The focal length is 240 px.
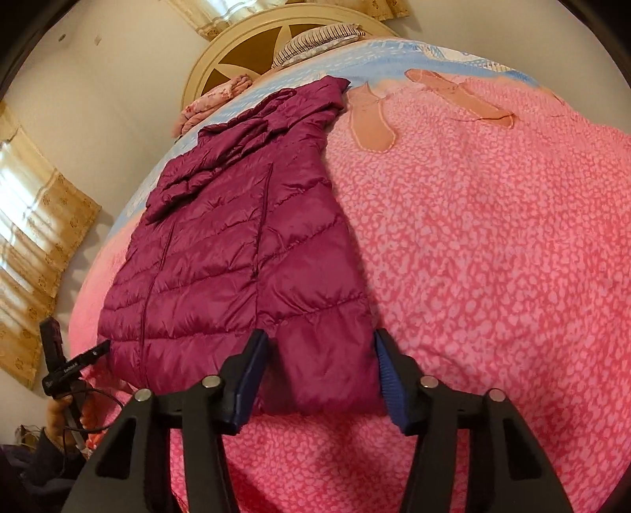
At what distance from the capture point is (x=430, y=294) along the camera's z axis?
0.349 ft

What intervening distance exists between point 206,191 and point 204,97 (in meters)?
1.38

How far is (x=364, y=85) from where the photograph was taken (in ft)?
0.94

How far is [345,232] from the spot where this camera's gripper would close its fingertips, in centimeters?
6.0

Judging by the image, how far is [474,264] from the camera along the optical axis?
0.10 m

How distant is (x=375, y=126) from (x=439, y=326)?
189mm

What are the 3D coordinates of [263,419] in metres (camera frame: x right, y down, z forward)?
(-0.031, 0.084, 0.118)

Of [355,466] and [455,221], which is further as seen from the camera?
[455,221]

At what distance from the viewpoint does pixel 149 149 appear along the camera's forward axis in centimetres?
177.4

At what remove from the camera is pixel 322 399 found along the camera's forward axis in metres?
0.09

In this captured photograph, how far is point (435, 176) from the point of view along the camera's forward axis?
135 mm

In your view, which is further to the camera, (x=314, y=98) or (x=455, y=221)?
(x=314, y=98)

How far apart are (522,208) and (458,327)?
0.08 meters

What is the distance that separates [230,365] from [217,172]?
0.26m

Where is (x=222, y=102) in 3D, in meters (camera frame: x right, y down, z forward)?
(-0.560, -0.985, 1.088)

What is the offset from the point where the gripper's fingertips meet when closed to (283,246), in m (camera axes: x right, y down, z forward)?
(-0.022, -0.052, 0.017)

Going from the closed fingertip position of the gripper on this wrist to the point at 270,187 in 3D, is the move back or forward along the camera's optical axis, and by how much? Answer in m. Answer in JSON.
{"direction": "forward", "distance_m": 0.059}

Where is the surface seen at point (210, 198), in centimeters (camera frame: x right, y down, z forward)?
(-11.4, -7.8, 23.2)

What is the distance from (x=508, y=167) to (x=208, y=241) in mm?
228

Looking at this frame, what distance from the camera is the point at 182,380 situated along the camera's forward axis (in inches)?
5.14

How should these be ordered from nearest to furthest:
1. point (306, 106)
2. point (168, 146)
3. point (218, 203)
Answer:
1. point (218, 203)
2. point (306, 106)
3. point (168, 146)

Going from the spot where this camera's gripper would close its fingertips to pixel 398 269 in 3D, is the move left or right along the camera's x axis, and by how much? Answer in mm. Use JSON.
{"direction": "right", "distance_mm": 40}

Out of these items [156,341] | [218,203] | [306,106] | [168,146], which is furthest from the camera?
[168,146]

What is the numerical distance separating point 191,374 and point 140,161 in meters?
2.49

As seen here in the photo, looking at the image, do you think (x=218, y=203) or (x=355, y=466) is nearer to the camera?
(x=355, y=466)

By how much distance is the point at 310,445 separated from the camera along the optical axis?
0.327 ft

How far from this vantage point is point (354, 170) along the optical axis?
0.18m
